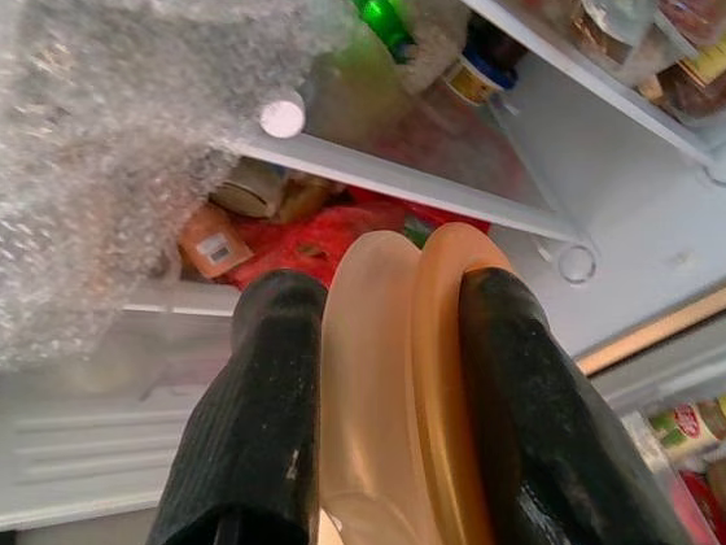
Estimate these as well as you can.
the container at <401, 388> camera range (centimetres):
7
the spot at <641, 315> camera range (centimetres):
61
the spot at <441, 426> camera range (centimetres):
7
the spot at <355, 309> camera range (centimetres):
9
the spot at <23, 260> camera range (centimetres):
20
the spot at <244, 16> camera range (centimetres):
16
